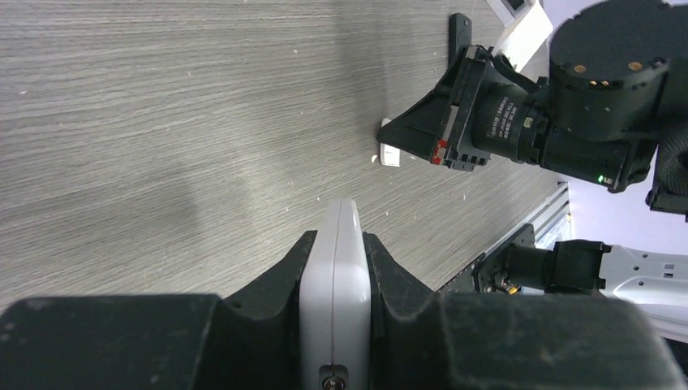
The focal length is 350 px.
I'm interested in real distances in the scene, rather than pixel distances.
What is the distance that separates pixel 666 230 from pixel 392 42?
65.7 cm

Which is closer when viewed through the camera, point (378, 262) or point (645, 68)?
point (378, 262)

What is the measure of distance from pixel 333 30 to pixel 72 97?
21.9 cm

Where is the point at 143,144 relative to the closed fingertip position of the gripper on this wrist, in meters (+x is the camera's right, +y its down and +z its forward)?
(-0.130, -0.052, 0.081)

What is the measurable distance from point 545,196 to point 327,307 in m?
0.725

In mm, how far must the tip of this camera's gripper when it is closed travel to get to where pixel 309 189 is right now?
173

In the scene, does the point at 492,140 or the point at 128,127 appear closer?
the point at 128,127

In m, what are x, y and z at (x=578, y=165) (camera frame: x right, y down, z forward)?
(0.160, -0.021, 0.237)

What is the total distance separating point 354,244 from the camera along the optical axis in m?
0.101

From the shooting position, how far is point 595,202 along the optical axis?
2.381 feet

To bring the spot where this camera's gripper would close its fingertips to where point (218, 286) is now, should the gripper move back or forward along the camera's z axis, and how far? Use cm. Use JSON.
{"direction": "forward", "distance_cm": 11.7}

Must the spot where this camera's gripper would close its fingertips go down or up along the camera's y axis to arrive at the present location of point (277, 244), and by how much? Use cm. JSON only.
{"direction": "down", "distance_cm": 2.3}

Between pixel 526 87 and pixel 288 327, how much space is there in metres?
0.268

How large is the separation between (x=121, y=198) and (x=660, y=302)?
546 mm

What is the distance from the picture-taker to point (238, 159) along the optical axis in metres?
0.273

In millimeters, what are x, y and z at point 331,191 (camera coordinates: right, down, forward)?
(-12, -4, 334)

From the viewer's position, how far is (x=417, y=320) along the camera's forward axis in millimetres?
43

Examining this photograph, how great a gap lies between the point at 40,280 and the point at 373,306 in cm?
21.7

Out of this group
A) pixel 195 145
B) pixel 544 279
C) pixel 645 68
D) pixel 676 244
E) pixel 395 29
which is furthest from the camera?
pixel 676 244

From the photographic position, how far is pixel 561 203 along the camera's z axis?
736 millimetres

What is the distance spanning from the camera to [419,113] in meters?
0.329

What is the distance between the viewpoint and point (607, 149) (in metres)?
0.221

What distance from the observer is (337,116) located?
13.28 inches

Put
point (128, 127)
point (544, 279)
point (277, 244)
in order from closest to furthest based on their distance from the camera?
point (128, 127) < point (277, 244) < point (544, 279)

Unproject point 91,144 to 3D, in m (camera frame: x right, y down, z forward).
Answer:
(-0.154, -0.032, 0.212)

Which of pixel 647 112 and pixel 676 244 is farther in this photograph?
pixel 676 244

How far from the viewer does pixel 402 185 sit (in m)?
0.402
